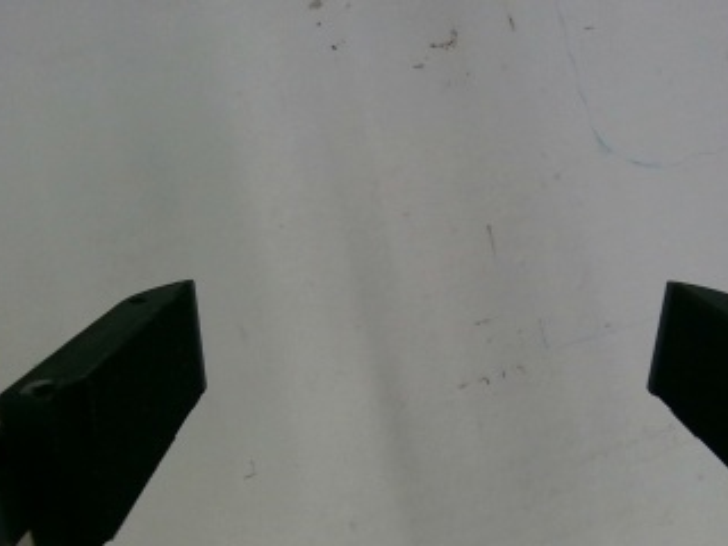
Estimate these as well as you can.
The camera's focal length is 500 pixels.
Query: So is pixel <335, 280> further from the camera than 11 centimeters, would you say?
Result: Yep.
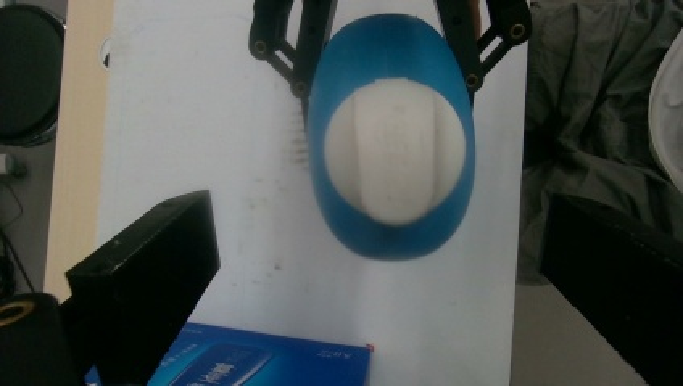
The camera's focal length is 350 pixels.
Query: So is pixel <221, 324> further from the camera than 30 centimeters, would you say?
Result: Yep.
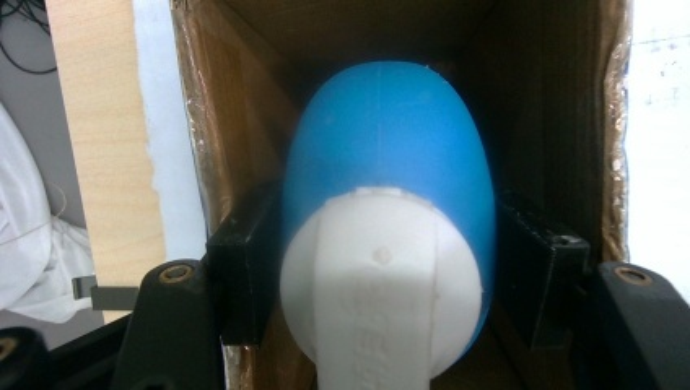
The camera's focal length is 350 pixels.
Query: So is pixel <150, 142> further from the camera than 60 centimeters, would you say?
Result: Nope.
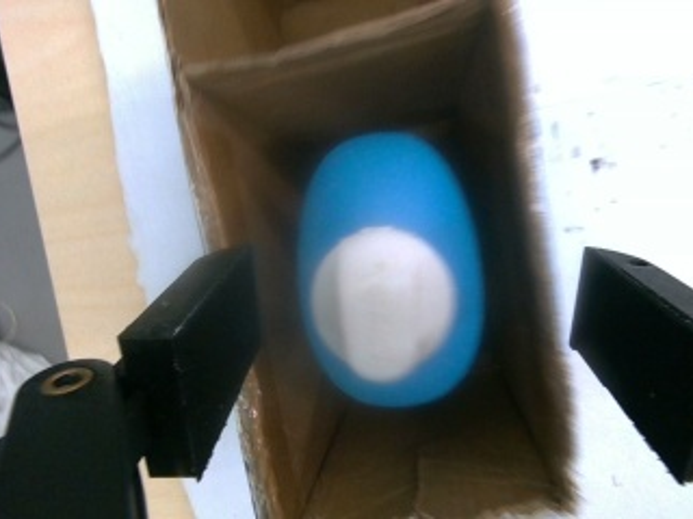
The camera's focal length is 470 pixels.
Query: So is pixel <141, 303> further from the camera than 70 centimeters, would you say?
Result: Nope.
